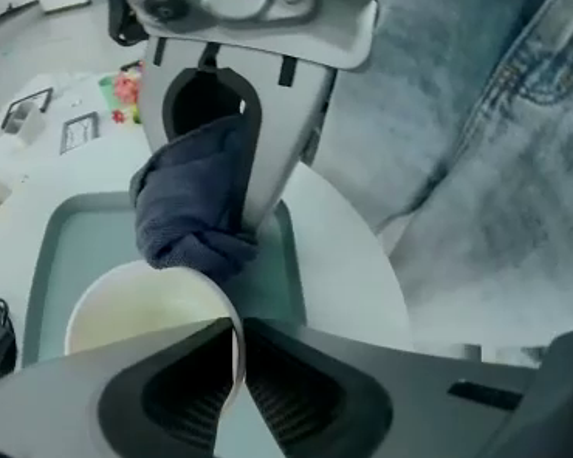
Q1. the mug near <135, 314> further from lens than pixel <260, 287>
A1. no

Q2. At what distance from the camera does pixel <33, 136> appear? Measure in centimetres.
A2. roughly 40.1 centimetres

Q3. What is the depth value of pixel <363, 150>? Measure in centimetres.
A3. roughly 25.0 centimetres

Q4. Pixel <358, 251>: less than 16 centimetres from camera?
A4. no

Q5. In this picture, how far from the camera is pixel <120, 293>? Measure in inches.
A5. roughly 4.5 inches

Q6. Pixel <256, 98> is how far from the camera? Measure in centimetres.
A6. roughly 9.2 centimetres

